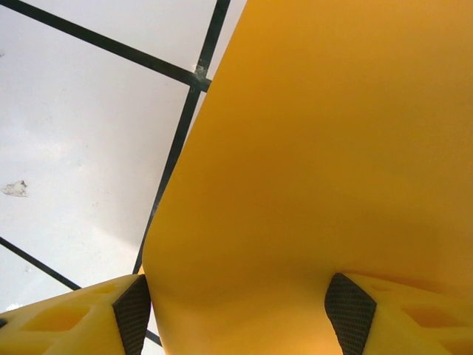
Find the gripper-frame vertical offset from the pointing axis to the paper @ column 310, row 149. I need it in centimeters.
4.3 up
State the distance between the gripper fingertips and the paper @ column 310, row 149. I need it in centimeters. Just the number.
4.8
